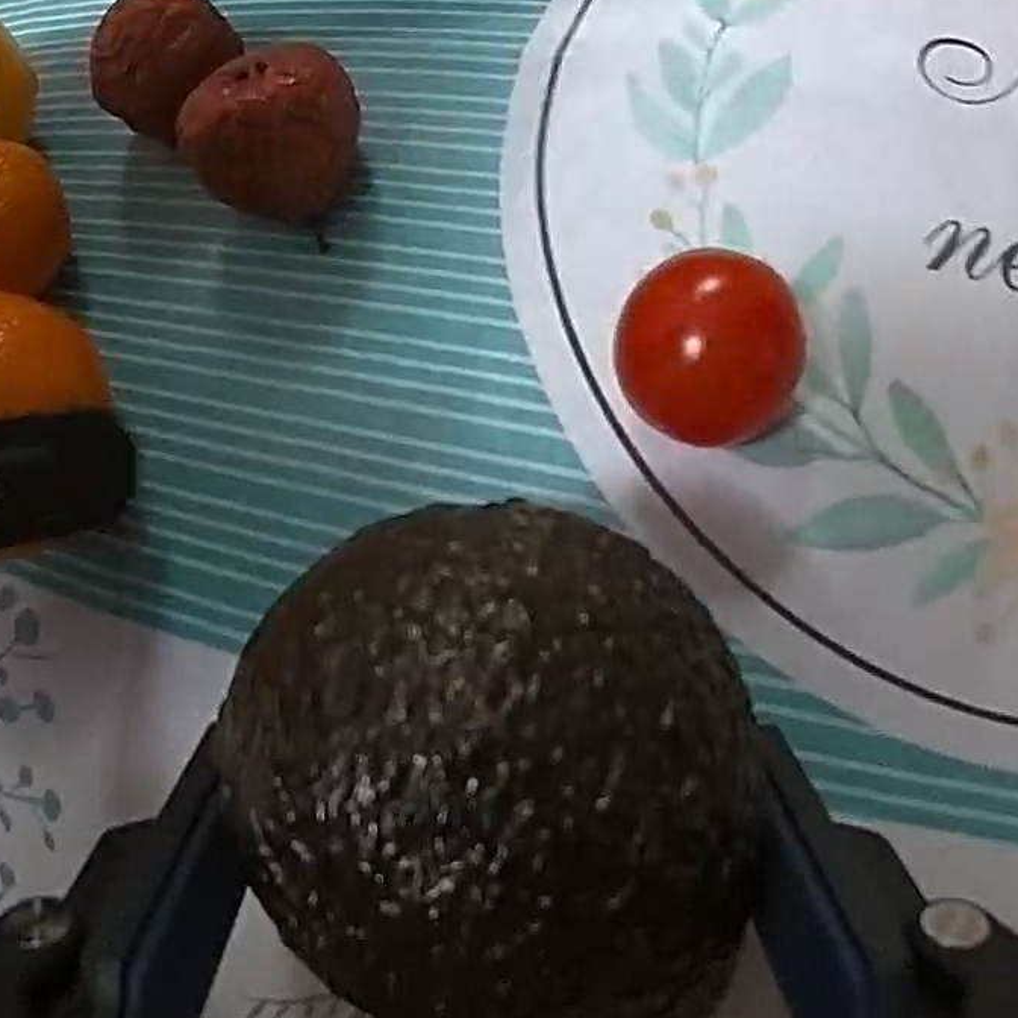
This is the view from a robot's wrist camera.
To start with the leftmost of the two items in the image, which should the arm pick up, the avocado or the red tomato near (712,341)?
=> the avocado
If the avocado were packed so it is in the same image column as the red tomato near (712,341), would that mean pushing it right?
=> yes
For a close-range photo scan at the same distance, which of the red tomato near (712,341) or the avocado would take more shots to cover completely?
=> the avocado
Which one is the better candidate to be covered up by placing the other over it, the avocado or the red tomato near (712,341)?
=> the red tomato
